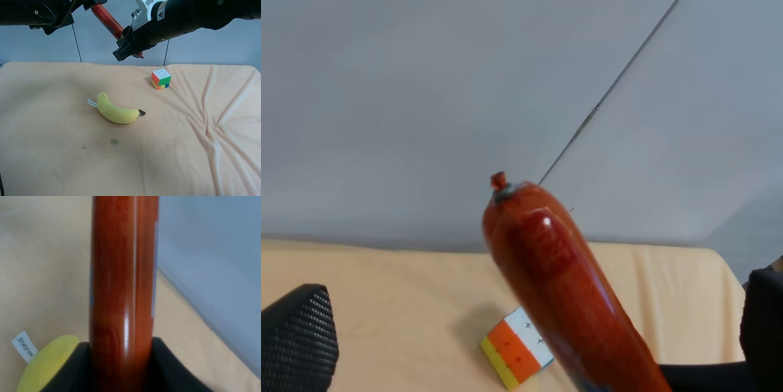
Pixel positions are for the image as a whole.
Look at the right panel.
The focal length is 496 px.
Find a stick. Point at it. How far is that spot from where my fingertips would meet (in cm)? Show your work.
Where the fingertips would meet: at (539, 313), depth ≈ 12.0 cm
Stick: at (562, 277), depth ≈ 14.6 cm
Ahead = object depth - fingertip depth = 14.6 - 12.0 = 2.6 cm
Right of the fingertips ≈ 0.8 cm
Down from the fingertips ≈ -0.4 cm
Distance = sqrt(ahead^2 + right^2 + down^2) = sqrt(2.6^2 + 0.8^2 + (-0.4)^2) = 2.7 cm
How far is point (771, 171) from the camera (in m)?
0.751
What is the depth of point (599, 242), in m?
0.739
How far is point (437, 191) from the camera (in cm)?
52.0
